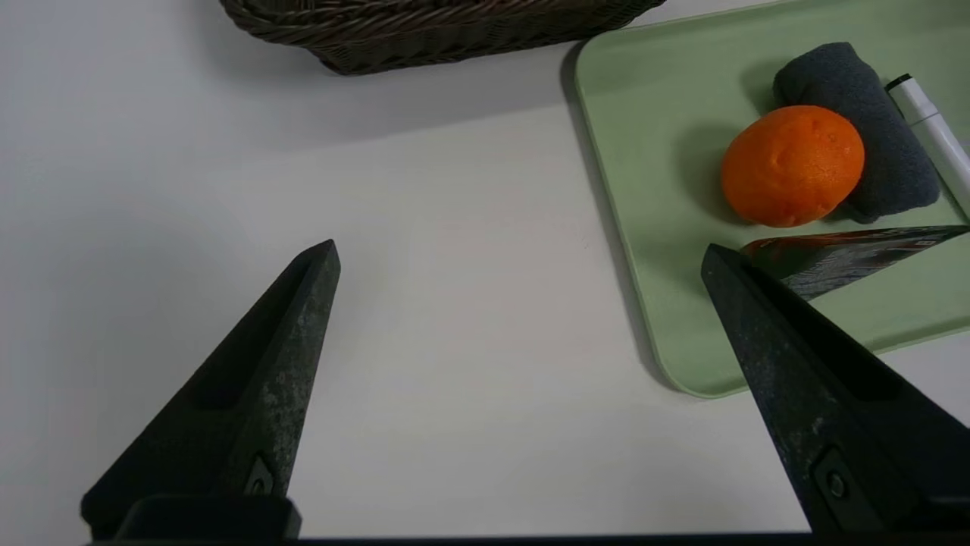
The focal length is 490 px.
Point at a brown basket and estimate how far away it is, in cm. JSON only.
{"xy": [365, 35], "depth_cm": 25.4}
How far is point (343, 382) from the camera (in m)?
0.31
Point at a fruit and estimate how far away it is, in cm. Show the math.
Location: (793, 164)
Opposite edges: (758, 120), (827, 213)
Apparent size = sqrt((827 - 758)**2 + (213 - 120)**2) = 116 px
Actual size ~ 7.0 cm
Depth = focal length * actual size / apparent size = 490 * 7.0 / 116 = 29.6 cm
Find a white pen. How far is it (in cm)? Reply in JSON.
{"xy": [921, 114], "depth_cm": 35.4}
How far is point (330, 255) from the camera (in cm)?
11.3
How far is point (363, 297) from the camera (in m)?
0.32
